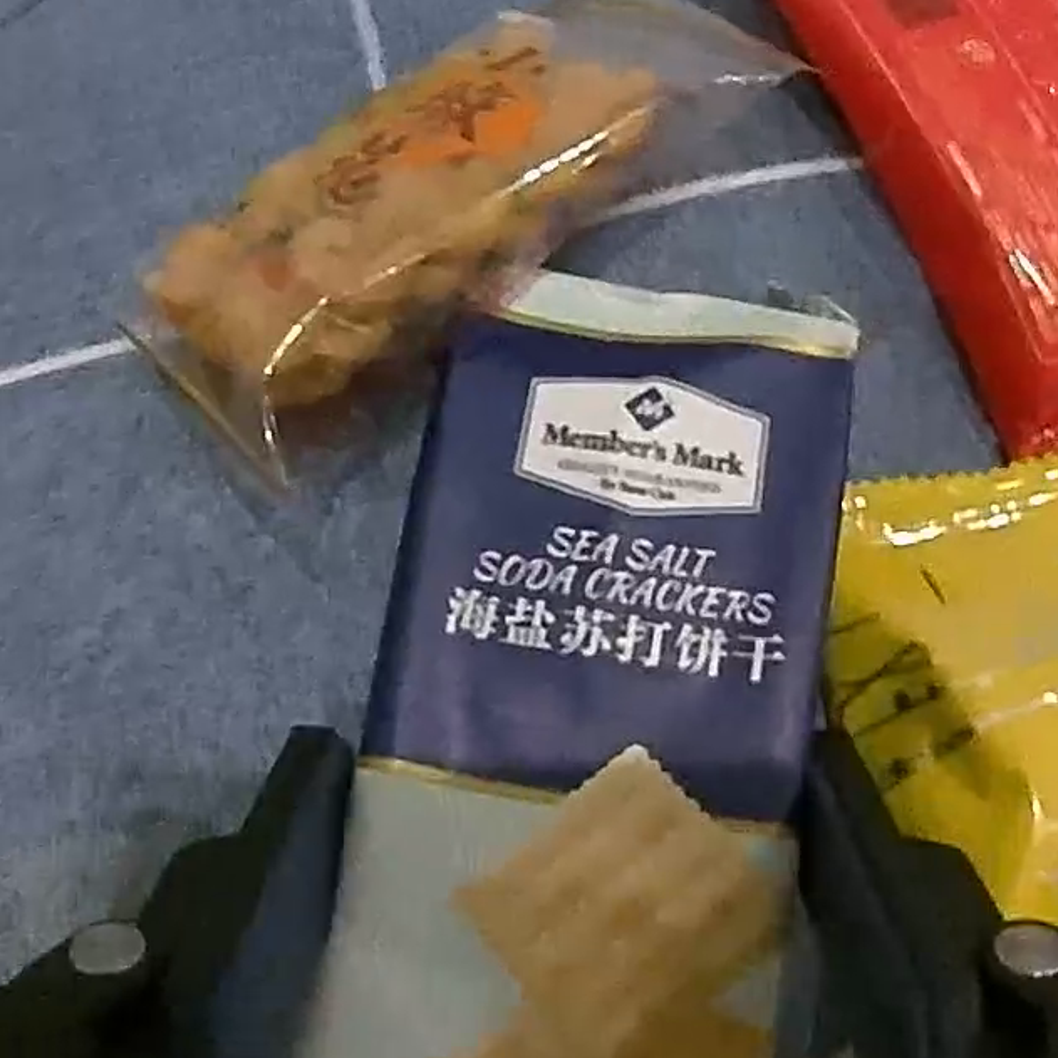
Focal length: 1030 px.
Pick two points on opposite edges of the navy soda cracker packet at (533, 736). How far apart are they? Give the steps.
Actual span ≈ 4.8 cm
Edge pixels: (367, 712), (800, 777)
Span in the image = sqrt((800 - 367)^2 + (777 - 712)^2) = 438 px
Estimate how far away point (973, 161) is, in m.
0.14
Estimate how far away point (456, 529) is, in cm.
11.8
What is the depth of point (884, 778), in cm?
11.7
